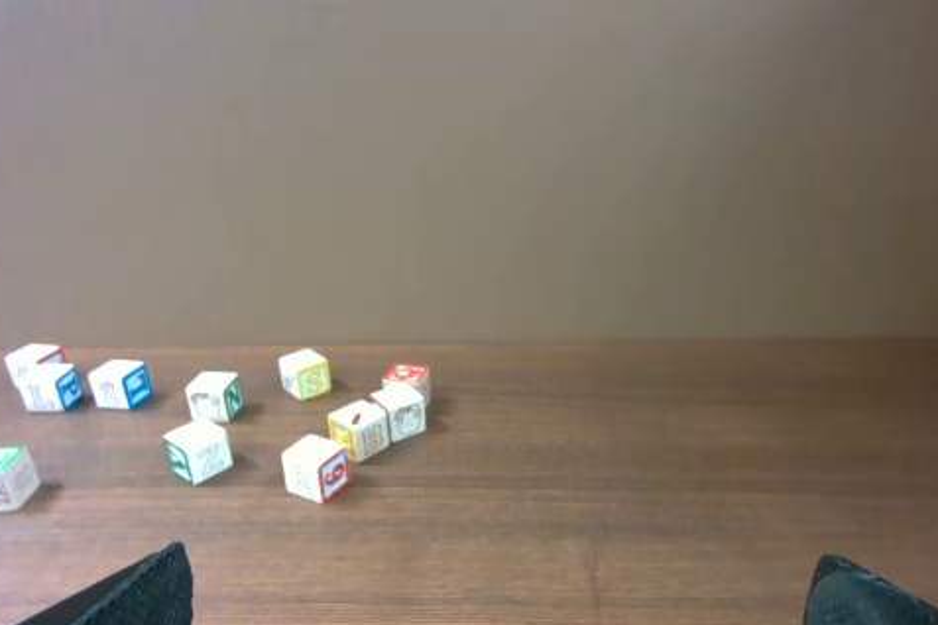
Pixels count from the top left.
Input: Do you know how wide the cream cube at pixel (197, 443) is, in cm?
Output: ~4.1 centimetres
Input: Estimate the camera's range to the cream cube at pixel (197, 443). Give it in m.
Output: ~0.425 metres
